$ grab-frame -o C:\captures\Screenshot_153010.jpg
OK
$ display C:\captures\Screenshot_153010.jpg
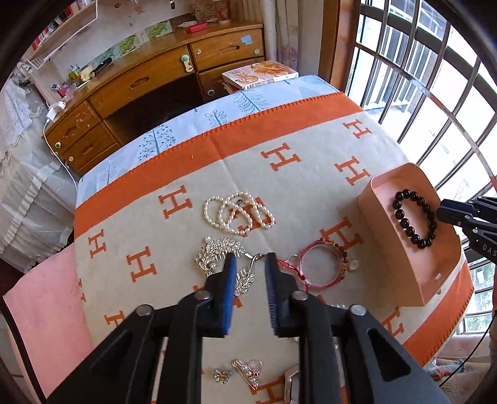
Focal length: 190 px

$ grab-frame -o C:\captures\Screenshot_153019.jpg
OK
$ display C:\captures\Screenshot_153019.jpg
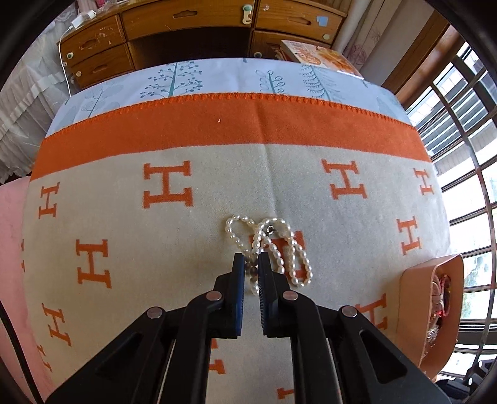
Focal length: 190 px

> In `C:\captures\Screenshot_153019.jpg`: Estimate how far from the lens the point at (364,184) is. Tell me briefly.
It's about 17.9 cm away.
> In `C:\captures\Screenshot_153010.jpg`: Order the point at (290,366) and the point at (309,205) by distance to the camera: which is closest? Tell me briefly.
I'd say the point at (290,366).
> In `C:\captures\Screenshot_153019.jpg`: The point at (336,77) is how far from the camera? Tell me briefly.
Somewhere near 23.5 cm.
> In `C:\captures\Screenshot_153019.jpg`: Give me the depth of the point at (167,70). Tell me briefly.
The point at (167,70) sits about 20.2 cm away.
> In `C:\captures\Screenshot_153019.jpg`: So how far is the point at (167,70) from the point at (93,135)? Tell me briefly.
About 13.7 cm.
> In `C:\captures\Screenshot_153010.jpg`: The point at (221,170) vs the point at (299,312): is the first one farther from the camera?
yes
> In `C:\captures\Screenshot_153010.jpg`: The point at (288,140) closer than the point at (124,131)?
yes
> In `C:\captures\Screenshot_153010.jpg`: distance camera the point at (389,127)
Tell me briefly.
Its depth is about 106.2 cm.
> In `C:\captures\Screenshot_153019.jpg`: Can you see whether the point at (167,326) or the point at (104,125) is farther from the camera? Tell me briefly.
The point at (104,125), I'd say.
